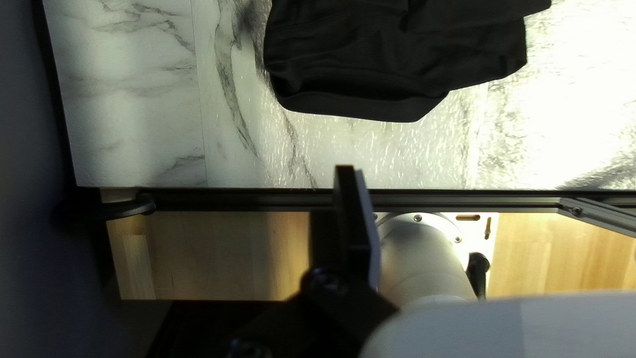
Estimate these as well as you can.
Pixel (118, 268) appears at a camera distance of 648mm.
Straight-line distance, pixel (411, 323) to pixel (315, 31): 448mm.
From where the picture was taken, pixel (396, 258) is about 526mm away.
The camera sees pixel (302, 331) at a depth of 97mm.
Of pixel (411, 323) and pixel (315, 31), the shallower in depth is pixel (411, 323).
